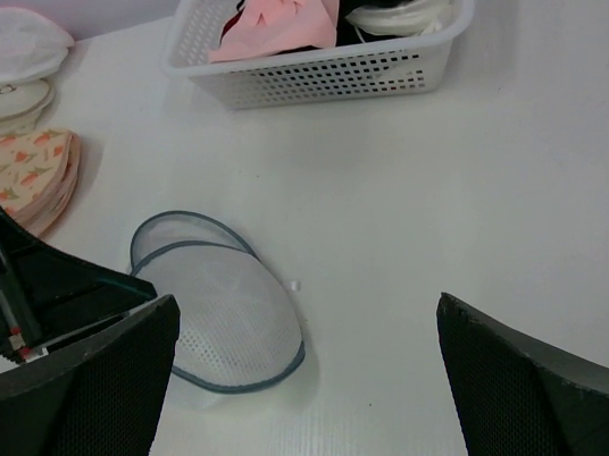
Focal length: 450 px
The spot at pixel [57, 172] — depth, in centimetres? 59 centimetres
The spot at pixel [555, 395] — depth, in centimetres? 8 centimetres
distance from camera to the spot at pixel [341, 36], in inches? 19 inches
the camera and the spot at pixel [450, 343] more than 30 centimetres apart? nope
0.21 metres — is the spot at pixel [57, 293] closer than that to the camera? nope
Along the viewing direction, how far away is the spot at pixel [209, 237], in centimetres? 46 centimetres
